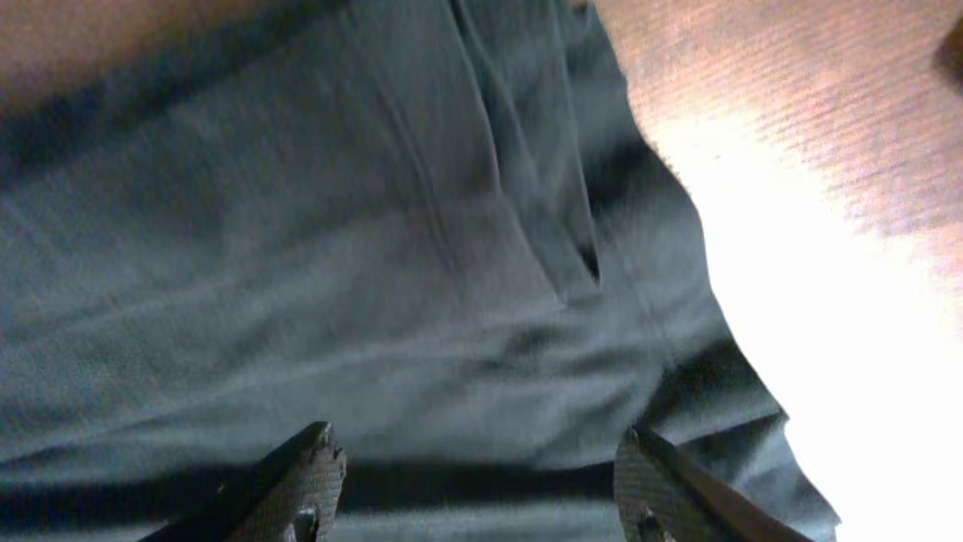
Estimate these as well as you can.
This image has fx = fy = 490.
Input: By how much should the gripper move forward to bring its tips level with the dark cloth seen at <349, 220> in mm?
Output: 64
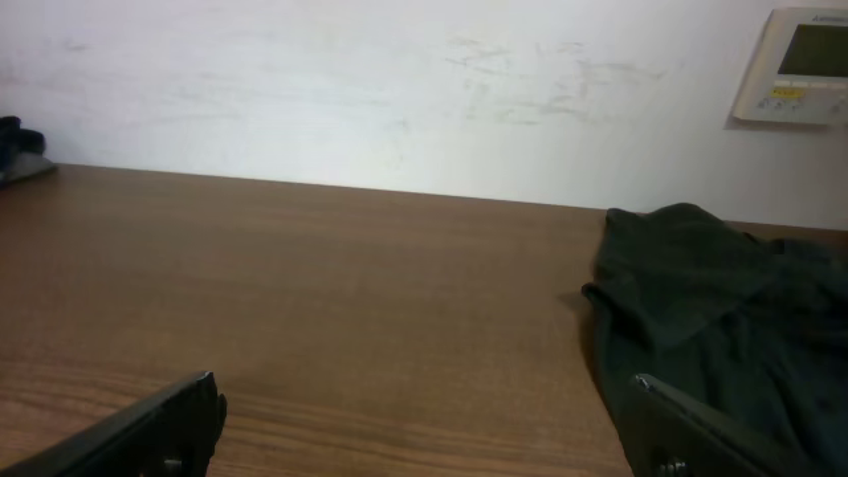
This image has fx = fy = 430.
Input: By how much should the gripper move forward to bring its tips level with the dark cloth seen at <720, 304> in mm?
Output: 268
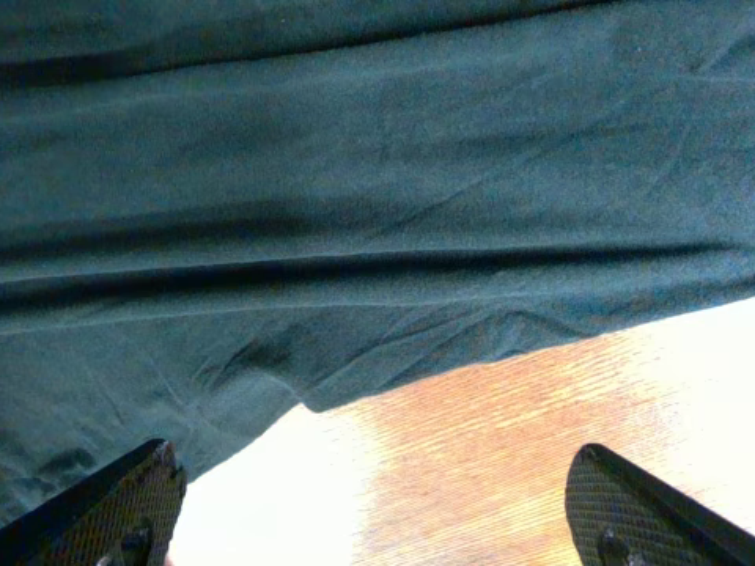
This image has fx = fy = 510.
Input: By how much should the gripper move forward to bring its tips level with the dark cloth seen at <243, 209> in mm?
Output: 152
